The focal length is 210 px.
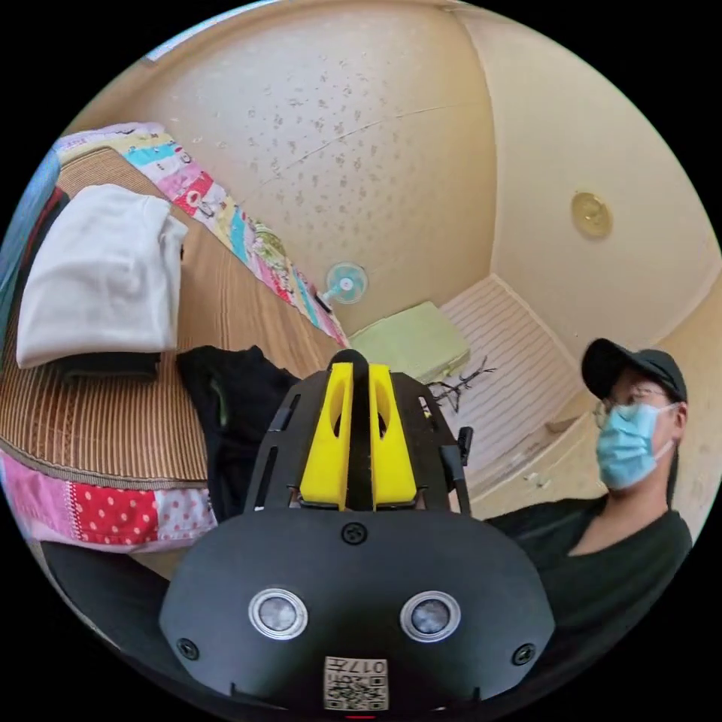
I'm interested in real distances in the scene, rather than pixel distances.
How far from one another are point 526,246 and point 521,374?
5.530 ft

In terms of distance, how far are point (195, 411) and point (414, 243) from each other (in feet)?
7.611

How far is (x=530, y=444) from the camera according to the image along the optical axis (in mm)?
2153

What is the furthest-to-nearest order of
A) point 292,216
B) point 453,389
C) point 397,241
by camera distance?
1. point 453,389
2. point 397,241
3. point 292,216

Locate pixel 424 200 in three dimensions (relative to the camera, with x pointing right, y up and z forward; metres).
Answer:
(0.564, 1.578, 1.603)

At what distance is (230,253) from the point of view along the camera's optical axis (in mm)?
695

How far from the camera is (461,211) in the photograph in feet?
6.015

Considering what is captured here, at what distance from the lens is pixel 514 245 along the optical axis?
212.0 centimetres

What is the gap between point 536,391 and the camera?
2.294 m

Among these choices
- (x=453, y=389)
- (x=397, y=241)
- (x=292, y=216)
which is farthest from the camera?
(x=453, y=389)

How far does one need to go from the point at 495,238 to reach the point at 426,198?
1.444 meters

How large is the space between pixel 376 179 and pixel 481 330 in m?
2.308

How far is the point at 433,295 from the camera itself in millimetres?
2794

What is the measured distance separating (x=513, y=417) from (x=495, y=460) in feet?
2.007

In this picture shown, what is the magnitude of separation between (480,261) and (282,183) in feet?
8.872

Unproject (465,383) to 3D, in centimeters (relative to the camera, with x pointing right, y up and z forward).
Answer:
(130.0, -21.7, 258.0)

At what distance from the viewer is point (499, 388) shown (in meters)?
2.470

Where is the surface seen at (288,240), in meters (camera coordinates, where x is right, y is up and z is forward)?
(-0.607, 1.004, 1.448)

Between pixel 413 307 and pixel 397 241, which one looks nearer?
pixel 397 241

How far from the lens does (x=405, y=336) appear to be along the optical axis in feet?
8.605

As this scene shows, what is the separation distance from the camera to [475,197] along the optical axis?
1719 millimetres

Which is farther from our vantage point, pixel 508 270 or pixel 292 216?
pixel 508 270

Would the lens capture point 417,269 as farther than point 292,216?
Yes
